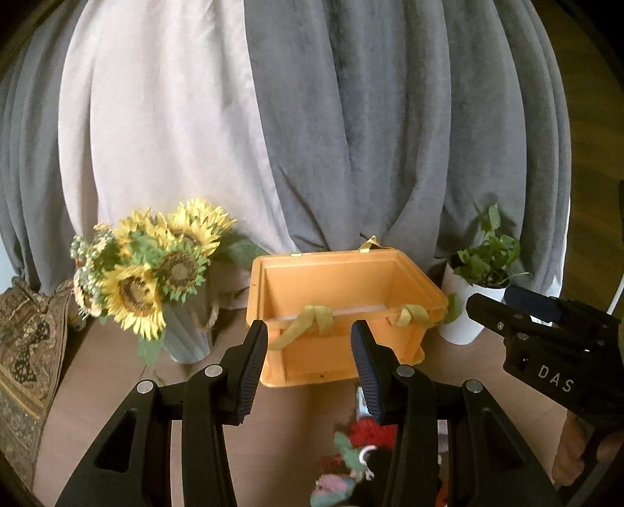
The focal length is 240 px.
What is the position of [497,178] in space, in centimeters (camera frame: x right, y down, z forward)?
(36.0, -16.7, 33.5)

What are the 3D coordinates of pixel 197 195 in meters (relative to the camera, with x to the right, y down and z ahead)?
(-0.203, -0.126, 0.387)

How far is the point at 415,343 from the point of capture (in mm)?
349

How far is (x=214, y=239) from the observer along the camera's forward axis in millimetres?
305

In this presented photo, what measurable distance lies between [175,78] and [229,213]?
27.4cm

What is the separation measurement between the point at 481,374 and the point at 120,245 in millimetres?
605

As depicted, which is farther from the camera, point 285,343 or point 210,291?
point 210,291

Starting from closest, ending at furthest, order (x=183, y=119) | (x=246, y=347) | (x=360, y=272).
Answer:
(x=246, y=347) → (x=183, y=119) → (x=360, y=272)

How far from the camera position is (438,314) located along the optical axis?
12.36 inches

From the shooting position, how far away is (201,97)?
0.280 metres

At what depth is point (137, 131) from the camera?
0.931ft

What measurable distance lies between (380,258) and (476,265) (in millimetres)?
191

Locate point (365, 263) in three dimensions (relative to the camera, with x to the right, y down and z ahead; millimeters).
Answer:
(107, -3, 455)

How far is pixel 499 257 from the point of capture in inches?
12.65

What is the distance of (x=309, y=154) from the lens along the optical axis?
0.359 metres

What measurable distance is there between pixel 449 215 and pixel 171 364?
2.124ft

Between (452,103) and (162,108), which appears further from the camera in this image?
(452,103)

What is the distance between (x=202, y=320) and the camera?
33.9 cm

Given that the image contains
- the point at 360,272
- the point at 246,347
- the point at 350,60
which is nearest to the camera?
the point at 246,347

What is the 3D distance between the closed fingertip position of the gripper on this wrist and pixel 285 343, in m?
0.169

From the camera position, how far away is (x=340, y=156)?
13.87 inches

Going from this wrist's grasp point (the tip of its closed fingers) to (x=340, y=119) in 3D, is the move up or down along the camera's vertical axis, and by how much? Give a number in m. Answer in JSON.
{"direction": "up", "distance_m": 0.259}

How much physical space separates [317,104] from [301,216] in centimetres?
23.3

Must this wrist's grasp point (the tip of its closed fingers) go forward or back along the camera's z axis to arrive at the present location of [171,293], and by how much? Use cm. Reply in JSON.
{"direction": "forward", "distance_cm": 10.4}

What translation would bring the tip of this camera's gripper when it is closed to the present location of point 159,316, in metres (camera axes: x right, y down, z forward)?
(-0.167, 0.023, 0.096)

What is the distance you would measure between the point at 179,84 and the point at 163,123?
0.245ft

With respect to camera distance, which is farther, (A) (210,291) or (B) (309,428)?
(A) (210,291)
